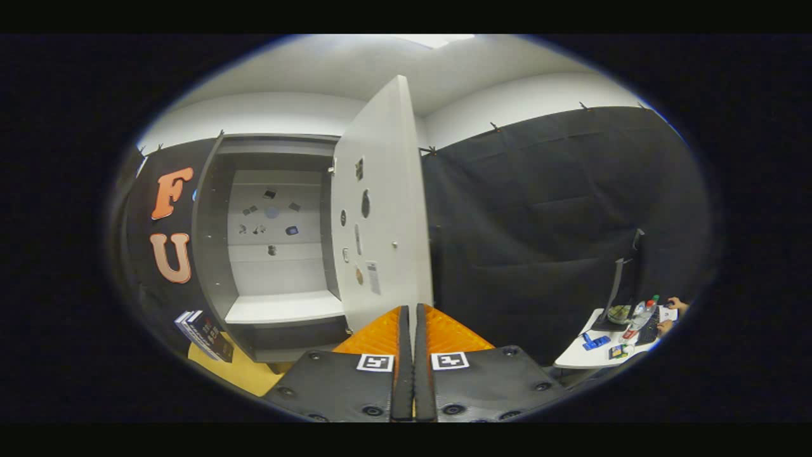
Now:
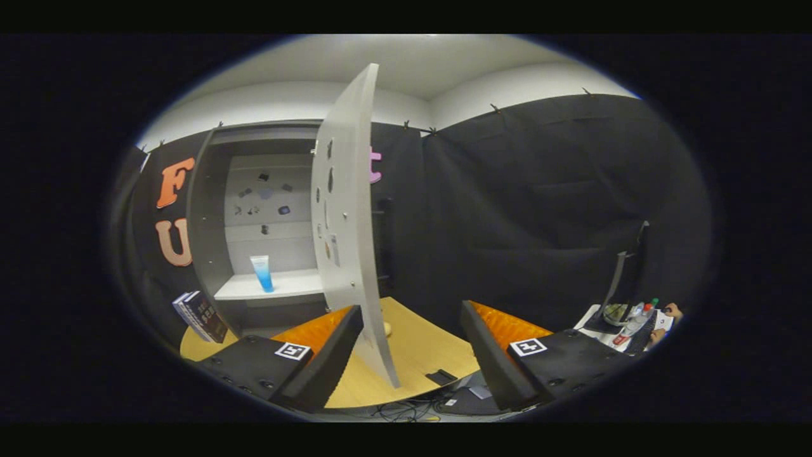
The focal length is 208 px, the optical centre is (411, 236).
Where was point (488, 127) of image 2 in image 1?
[487, 146]
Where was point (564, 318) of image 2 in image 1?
[570, 323]
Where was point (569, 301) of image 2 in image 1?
[571, 308]
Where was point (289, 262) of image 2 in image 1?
[298, 284]
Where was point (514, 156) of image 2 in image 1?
[513, 175]
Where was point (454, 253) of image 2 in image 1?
[457, 270]
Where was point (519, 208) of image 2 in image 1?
[520, 225]
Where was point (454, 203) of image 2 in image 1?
[455, 221]
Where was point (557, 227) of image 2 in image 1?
[557, 241]
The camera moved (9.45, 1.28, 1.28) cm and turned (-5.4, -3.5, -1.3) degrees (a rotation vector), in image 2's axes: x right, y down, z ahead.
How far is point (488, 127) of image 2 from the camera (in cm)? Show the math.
Match in image 1: (487, 146)
Lens distortion: too large to triangulate
Depth ≈ 102.2 cm
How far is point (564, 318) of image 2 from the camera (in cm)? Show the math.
Match in image 1: (570, 323)
Lens distortion: too large to triangulate
Depth ≈ 69.4 cm
